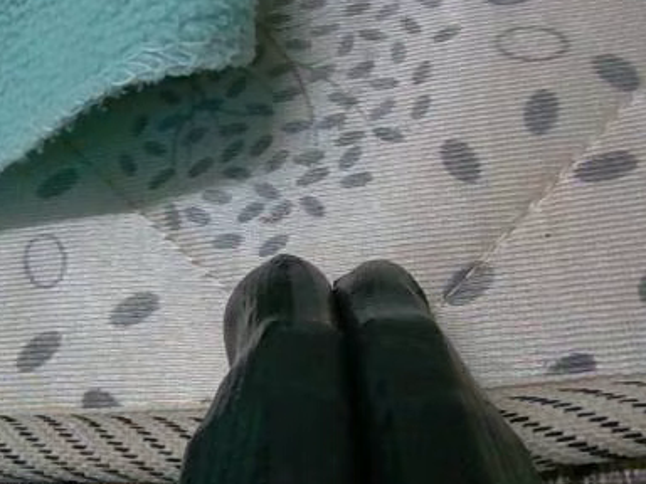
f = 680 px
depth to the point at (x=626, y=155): 4.4 in
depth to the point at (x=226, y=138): 4.9 in
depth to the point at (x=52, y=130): 4.3 in
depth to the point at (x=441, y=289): 4.3 in
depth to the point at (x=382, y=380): 2.7 in
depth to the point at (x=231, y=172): 4.8 in
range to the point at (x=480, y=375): 3.9 in
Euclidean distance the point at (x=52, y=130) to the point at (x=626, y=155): 3.7 in
